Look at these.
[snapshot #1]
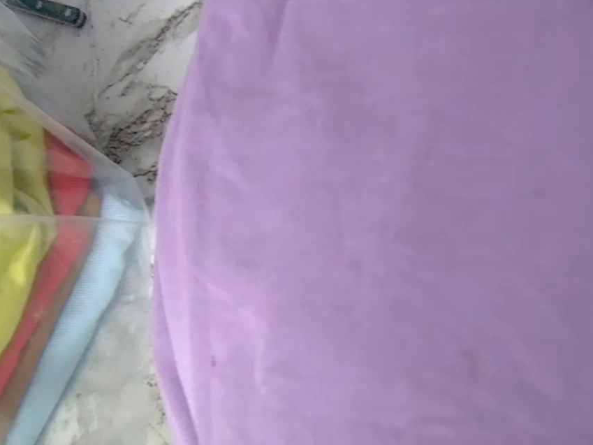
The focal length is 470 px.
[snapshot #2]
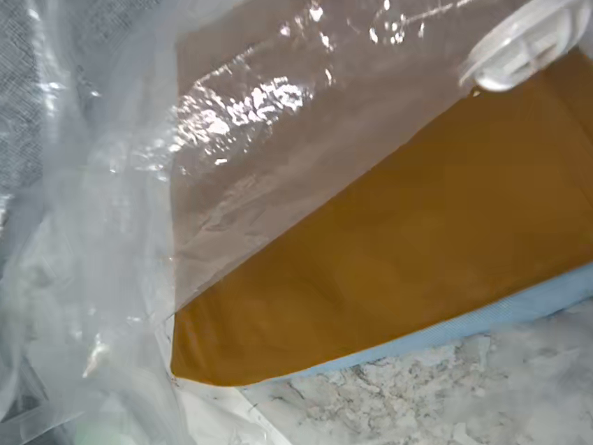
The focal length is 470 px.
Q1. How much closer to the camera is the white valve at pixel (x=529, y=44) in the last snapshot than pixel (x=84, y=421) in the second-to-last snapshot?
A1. 9.0 cm

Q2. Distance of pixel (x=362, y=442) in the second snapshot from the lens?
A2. 27.3 cm

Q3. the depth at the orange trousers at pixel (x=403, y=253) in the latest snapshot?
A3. 26.9 cm

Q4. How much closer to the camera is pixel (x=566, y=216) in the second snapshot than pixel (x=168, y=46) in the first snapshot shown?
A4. 7.2 cm

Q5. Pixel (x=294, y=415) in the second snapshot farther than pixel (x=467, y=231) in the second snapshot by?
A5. 4.3 cm

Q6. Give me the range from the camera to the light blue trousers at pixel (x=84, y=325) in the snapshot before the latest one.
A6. 27.0 cm

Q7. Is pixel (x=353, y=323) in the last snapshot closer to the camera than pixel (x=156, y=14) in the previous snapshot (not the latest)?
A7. yep

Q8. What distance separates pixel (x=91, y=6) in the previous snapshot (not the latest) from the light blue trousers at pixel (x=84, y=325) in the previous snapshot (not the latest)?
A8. 23.7 cm

